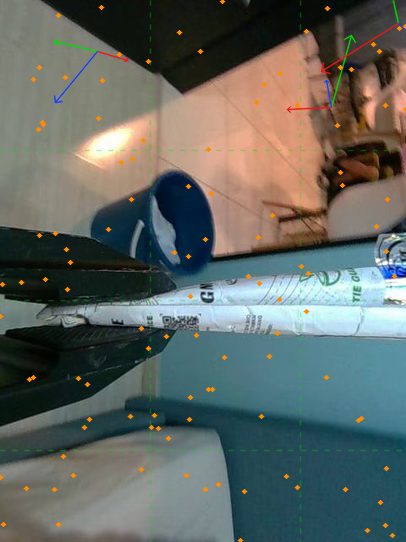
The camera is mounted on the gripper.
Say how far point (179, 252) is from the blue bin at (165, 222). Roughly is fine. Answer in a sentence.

They're about 10 cm apart.

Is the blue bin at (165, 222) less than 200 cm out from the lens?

yes

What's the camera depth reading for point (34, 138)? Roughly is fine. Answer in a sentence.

The depth is 90 cm.

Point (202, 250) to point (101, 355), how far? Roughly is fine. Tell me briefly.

Roughly 96 cm.

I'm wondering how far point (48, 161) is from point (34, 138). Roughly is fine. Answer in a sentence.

I'd say 6 cm.

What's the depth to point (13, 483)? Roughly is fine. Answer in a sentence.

That's 49 cm.

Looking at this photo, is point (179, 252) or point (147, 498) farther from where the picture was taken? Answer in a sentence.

Point (179, 252), it's more distant.

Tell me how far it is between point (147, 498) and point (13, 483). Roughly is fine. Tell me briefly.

approx 20 cm

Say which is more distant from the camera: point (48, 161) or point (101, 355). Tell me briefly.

point (48, 161)

